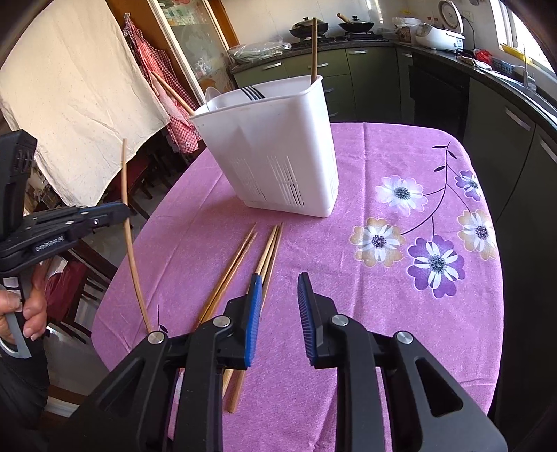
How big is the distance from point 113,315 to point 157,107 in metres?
1.137

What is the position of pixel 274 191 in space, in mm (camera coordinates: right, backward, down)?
(-3, -256, -46)

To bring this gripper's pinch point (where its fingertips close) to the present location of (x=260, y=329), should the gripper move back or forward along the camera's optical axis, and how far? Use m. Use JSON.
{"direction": "forward", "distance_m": 0.073}

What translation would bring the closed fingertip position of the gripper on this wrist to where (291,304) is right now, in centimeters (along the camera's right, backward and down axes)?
(1.4, -8.0, 4.0)

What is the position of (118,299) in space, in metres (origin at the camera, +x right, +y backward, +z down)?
(-0.281, -0.290, 0.125)

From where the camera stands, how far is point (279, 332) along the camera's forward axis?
19.4 cm

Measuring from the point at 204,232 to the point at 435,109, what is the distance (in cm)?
130.7

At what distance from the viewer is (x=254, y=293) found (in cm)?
10.1

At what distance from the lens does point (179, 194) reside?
1.372 feet

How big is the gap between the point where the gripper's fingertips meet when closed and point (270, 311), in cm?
9.5

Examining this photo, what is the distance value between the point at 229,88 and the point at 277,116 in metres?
1.563

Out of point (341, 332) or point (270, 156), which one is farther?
point (270, 156)

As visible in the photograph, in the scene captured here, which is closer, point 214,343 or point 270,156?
point 214,343

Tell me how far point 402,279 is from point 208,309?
0.216 meters

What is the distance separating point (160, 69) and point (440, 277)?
4.645 feet

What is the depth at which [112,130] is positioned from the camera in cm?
74.0

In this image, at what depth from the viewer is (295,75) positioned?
1.314 m

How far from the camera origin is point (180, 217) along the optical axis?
14.39 inches

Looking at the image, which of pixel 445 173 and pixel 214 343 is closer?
pixel 214 343

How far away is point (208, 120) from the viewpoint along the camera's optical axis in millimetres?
194

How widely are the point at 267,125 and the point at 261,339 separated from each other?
20.3 centimetres

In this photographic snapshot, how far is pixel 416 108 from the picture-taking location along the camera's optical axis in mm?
1052

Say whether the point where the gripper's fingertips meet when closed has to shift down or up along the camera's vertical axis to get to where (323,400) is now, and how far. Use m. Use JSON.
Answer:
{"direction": "down", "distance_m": 0.113}

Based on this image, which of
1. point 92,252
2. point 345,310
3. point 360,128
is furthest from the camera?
point 92,252

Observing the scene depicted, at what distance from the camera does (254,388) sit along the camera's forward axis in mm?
163

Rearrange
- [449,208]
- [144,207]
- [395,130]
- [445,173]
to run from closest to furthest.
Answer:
[449,208] < [445,173] < [395,130] < [144,207]

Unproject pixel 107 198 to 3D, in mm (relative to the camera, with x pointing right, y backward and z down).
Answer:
(-1536, -1484, -282)
